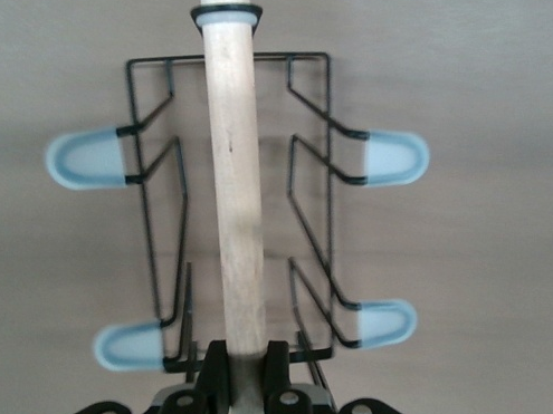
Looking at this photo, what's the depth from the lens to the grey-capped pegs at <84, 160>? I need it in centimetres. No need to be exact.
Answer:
15 centimetres
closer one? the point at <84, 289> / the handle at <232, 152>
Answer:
The handle at <232, 152>
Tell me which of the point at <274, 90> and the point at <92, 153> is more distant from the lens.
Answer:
The point at <274, 90>
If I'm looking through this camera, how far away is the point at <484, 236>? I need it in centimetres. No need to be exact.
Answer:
33 centimetres
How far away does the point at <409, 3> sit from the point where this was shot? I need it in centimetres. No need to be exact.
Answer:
28 centimetres
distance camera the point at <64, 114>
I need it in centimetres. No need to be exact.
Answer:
30 centimetres
